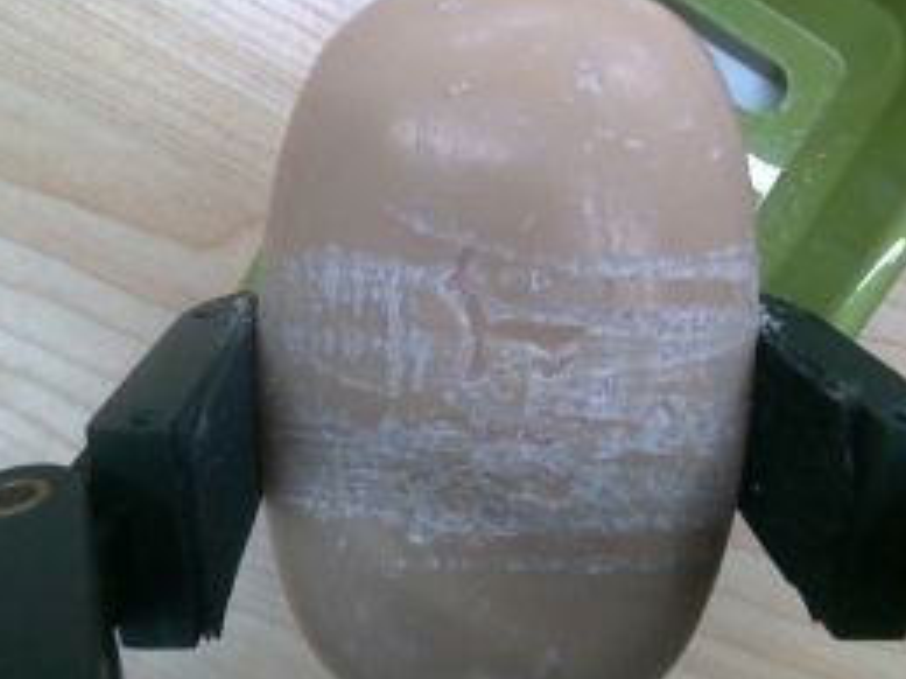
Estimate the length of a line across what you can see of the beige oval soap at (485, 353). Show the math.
Physical size ≈ 5.1 cm
Edges: (260, 353), (750, 353)
Apparent size = 750 - 260 = 490 px
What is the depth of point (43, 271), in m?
0.156
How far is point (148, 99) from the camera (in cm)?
15.0
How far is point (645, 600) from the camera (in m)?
0.078
